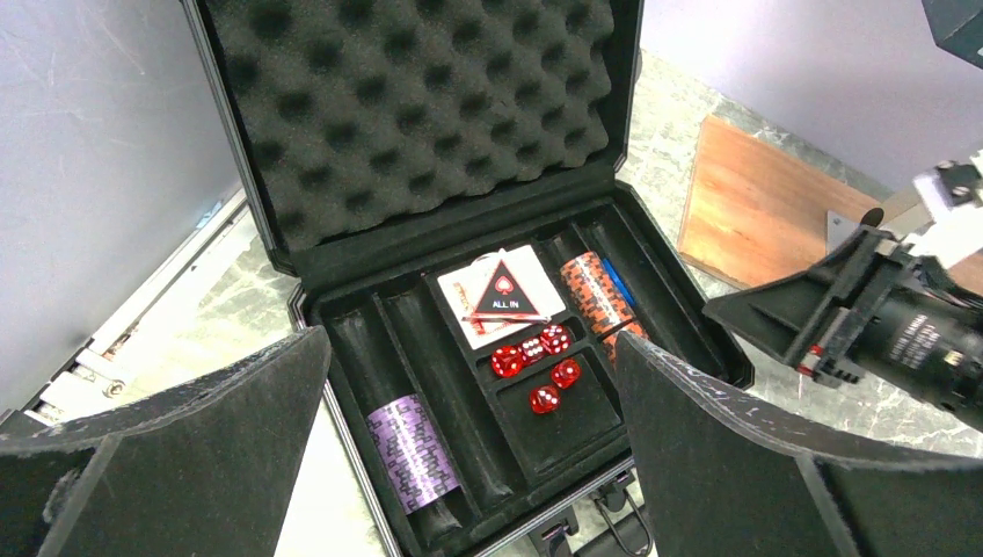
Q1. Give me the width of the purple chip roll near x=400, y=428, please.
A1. roughly 36 millimeters

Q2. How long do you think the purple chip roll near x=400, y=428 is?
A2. roughly 66 millimeters

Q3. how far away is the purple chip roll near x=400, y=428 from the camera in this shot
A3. roughly 326 millimeters

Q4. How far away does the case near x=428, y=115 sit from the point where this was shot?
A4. roughly 360 millimeters

